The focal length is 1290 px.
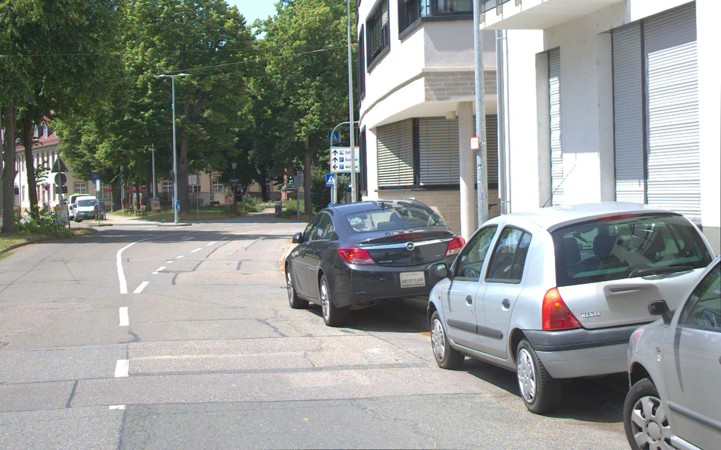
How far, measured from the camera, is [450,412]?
956cm

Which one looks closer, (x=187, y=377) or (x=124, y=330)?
(x=187, y=377)

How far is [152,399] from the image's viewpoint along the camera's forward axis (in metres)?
10.4

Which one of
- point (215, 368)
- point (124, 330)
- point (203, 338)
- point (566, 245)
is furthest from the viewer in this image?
point (124, 330)

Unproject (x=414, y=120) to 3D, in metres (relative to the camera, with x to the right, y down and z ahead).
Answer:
(1.42, -2.51, 32.62)

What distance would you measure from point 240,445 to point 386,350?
17.3 ft

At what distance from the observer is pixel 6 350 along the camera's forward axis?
1404cm

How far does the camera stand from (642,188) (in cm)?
1582

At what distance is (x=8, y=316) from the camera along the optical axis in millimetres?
18451

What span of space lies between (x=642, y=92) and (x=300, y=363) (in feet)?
19.7

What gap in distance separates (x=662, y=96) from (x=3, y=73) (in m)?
38.5

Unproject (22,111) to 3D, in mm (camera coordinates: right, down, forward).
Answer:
(-13856, -4457, 53133)

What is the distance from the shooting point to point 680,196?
579 inches

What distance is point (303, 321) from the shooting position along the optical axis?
1686 centimetres

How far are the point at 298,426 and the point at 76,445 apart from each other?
156 cm

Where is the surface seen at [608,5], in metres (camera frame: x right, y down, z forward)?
(2.97, -2.53, 15.21)

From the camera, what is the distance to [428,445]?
27.4ft

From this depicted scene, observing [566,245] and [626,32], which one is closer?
[566,245]

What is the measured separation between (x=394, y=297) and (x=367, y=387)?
417 centimetres

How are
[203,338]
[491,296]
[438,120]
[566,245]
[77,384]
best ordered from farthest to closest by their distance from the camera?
[438,120] > [203,338] > [77,384] > [491,296] > [566,245]

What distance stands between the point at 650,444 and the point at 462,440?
159 centimetres

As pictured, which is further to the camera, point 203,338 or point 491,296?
point 203,338

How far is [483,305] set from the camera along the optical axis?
10246mm
